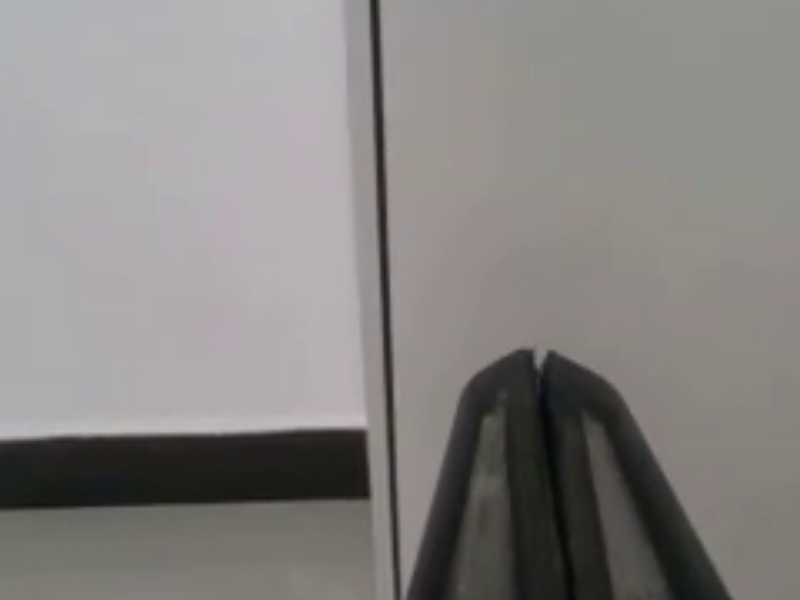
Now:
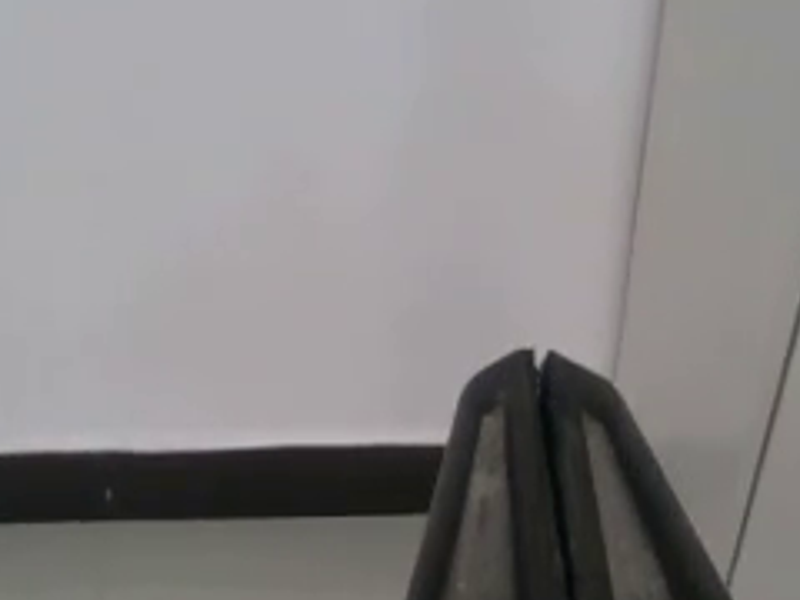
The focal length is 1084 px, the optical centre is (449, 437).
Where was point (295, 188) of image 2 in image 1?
[7, 179]
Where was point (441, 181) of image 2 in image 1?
[154, 170]
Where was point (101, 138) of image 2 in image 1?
out of view
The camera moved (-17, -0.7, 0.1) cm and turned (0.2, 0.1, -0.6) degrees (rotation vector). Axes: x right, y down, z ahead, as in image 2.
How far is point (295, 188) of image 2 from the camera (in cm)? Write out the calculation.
In image 1: (7, 179)
Lens distortion: small
Corrected for the turn = (7, 179) rotated by (-0.2, -0.1, 0.6) degrees = (8, 178)
Disparity in x = 8 - 295 = -287 px
Pixels from centre = 8 - 449 = -441 px
Depth = (focal length * move right - pixels from centre * move ahead) / disparity = (1084 * (-17) - (-441) * 0.1) / (-287) = (-18428 - (-44.1)) / (-287) = -18383.9 / (-287) = 64.1 cm
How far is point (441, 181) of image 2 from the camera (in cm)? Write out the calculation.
In image 1: (154, 170)
Lens distortion: small
Corrected for the turn = (154, 170) rotated by (-0.2, -0.1, 0.6) degrees = (155, 171)
Disparity in x = 155 - 441 = -286 px
Pixels from centre = 155 - 449 = -294 px
Depth = (focal length * move right - pixels from centre * move ahead) / disparity = (1084 * (-17) - (-294) * 0.1) / (-286) = (-18428 - (-29.4)) / (-286) = -18398.6 / (-286) = 64.3 cm
